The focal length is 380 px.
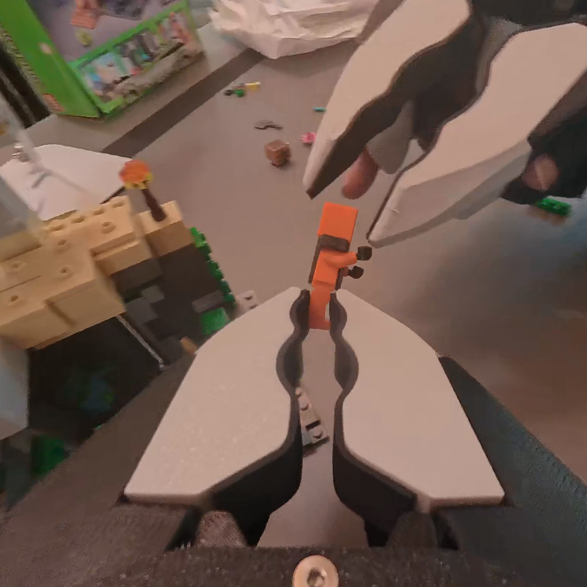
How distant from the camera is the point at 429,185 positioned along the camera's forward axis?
12.1cm

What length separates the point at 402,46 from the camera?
0.460ft

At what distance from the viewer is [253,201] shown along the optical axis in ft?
1.036

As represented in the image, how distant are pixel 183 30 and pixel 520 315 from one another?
0.541 m

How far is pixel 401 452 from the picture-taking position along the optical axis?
0.220 ft

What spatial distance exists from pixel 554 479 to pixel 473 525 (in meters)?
0.019

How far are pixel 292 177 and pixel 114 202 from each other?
191 mm

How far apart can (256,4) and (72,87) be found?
10.18 inches

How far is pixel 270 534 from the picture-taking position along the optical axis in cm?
15.6

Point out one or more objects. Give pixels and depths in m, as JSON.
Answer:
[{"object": "green toy box", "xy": [106, 17], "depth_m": 0.446}, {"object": "grey tabletop", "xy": [554, 358], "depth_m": 0.179}, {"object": "brick model", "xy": [57, 275], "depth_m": 0.132}]

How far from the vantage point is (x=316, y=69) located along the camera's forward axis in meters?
0.461

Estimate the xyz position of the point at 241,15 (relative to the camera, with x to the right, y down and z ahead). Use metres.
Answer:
(-0.066, -0.384, 0.566)

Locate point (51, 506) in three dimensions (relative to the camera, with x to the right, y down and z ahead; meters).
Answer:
(-0.038, 0.034, 0.061)

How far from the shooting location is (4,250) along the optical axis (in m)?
0.146

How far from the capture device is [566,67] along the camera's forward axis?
115mm

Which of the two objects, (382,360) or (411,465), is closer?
(411,465)
